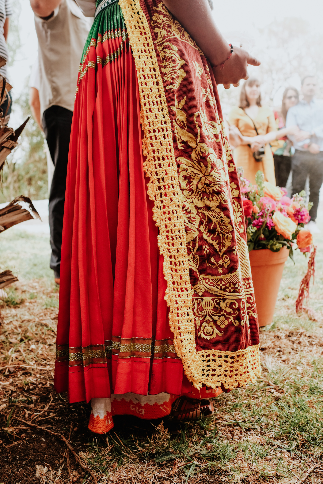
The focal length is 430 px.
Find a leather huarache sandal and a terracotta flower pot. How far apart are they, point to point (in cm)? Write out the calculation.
Leather huarache sandal: at (190, 409), depth ≈ 126.5 cm
Terracotta flower pot: at (266, 281), depth ≈ 176.3 cm
Difference across the image ≈ 48.0 cm
Depth difference = 176.3 − 126.5 = 49.8 cm
Distance = √(difference across the image² + depth difference²) = √(48.0² + 49.8²) = 69.2 cm
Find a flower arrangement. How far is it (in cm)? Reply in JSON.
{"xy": [274, 216], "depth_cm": 171.7}
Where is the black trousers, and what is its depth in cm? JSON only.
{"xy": [58, 183], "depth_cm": 210.1}
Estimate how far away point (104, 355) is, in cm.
116.1
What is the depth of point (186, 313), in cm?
115.7
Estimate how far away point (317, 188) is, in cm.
344.4
